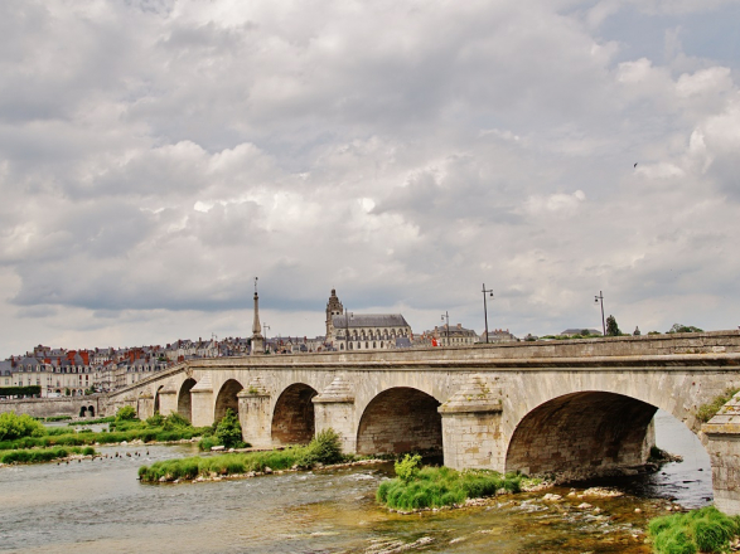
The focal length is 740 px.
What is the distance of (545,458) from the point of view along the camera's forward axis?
23.1 metres

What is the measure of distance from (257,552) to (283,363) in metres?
24.3

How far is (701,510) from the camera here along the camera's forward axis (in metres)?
15.4

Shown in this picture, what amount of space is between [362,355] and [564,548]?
17485 mm

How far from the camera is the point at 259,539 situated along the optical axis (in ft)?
65.3

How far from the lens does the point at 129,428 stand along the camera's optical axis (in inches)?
2324

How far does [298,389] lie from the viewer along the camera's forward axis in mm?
41618

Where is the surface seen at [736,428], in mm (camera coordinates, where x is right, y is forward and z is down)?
(6802, 13853, 2822)

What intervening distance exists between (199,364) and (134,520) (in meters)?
39.0

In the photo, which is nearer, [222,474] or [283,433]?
[222,474]

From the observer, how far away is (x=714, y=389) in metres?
15.8

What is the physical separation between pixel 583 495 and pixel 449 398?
523 cm

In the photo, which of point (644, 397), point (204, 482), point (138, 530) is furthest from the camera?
point (204, 482)

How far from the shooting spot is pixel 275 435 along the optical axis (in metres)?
43.0

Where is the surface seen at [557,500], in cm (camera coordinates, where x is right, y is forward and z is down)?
(526, 2089, 628)

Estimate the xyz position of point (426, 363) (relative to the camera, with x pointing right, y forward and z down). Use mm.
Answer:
(2038, 26754, 3114)

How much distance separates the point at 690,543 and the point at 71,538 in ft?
55.4

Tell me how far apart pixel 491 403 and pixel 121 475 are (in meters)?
20.4

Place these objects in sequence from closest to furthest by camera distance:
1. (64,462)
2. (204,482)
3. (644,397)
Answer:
(644,397)
(204,482)
(64,462)

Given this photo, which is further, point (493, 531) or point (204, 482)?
point (204, 482)

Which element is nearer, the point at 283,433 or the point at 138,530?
the point at 138,530

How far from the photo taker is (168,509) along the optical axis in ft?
83.4

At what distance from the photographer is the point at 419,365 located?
1072 inches
